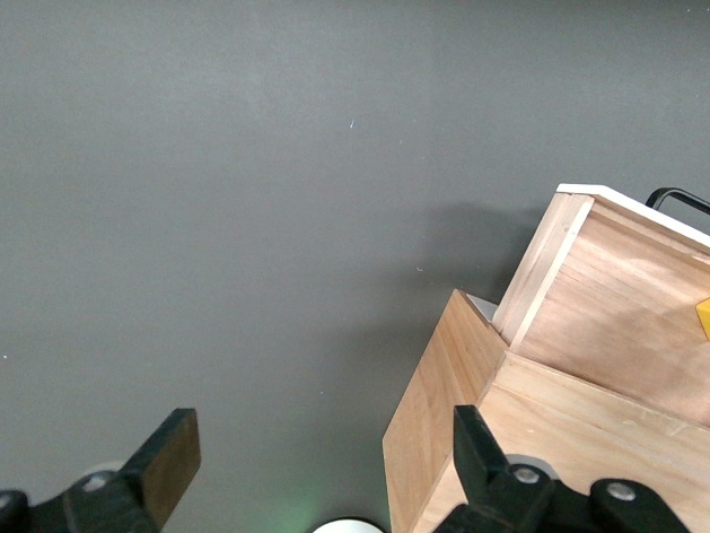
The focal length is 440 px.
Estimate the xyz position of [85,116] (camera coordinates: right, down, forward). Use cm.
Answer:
(-33.3, -18.5, 53.7)

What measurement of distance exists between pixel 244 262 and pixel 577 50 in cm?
48.9

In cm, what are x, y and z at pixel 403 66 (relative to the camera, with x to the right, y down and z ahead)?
(5.8, -24.0, 52.4)

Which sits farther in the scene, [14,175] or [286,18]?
[14,175]

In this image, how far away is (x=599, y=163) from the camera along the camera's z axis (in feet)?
1.816

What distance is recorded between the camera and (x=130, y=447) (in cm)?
65.2

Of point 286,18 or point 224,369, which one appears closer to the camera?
point 286,18

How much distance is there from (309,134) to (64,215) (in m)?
0.337

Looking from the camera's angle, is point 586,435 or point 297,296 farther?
point 297,296

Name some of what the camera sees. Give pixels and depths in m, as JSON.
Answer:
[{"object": "drawer", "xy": [623, 322], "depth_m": 0.478}]

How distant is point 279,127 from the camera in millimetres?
541

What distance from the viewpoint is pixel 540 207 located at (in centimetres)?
56.7

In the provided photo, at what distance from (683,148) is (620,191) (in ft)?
0.295

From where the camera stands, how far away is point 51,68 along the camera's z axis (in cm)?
52.3

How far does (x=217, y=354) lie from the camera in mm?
615

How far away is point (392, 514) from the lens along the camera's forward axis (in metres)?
0.506

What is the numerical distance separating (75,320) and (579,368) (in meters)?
0.654

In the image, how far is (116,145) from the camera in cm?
54.5
